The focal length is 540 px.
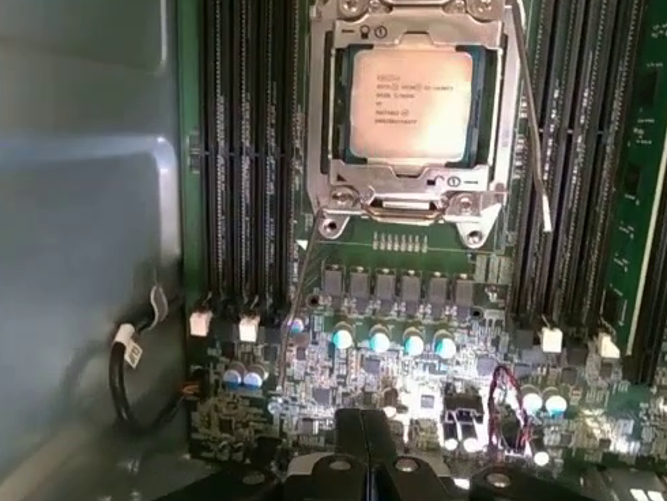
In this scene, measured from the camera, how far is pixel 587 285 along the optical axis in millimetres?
205

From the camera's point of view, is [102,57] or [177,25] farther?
[177,25]

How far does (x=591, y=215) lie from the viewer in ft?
0.657

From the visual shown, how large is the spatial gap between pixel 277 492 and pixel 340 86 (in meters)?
0.144

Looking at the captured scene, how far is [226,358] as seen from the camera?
9.18 inches

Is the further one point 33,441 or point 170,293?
point 170,293

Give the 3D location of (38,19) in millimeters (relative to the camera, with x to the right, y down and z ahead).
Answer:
(-74, -58, 132)

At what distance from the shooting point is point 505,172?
0.201m

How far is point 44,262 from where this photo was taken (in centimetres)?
14.5

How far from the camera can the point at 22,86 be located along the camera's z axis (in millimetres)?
128

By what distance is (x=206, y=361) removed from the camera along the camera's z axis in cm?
23.5

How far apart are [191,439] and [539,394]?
0.154m

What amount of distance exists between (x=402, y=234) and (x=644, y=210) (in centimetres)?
8.3

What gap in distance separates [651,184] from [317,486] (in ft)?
0.465

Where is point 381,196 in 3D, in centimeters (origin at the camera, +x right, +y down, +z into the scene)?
(1.8, -2.0, 20.4)

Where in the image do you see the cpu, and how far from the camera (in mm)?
[414,98], 194 mm

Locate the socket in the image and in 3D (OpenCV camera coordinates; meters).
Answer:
(332, 113), at (0.000, -0.051, 0.200)

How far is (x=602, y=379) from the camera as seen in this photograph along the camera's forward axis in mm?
216

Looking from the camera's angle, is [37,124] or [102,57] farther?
[102,57]
